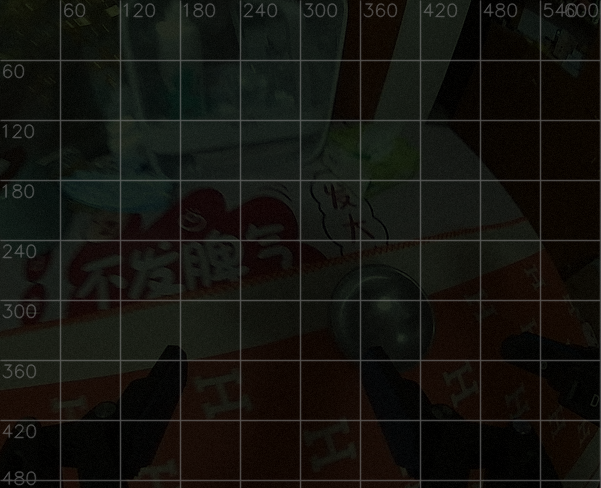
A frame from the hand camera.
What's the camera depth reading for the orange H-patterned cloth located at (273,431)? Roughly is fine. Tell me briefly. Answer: Depth: 9 inches.
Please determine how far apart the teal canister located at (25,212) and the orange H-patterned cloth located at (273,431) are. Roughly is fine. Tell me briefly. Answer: ~15 inches
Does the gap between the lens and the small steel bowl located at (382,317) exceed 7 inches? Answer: yes
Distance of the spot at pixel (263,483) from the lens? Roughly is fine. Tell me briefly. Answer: About 8 inches.
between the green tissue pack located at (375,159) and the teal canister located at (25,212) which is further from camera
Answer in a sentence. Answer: That's the green tissue pack.
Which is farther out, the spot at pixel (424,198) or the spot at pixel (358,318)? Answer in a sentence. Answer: The spot at pixel (424,198) sits farther back.
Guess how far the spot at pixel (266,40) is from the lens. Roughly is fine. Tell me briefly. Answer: 12 inches or so.
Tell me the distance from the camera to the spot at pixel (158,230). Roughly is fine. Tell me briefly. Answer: Roughly 14 inches from the viewpoint.
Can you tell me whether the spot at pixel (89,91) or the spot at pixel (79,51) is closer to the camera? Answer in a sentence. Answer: The spot at pixel (79,51) is the nearer one.
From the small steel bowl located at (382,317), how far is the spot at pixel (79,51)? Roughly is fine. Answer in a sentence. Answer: That's roughly 22 inches.
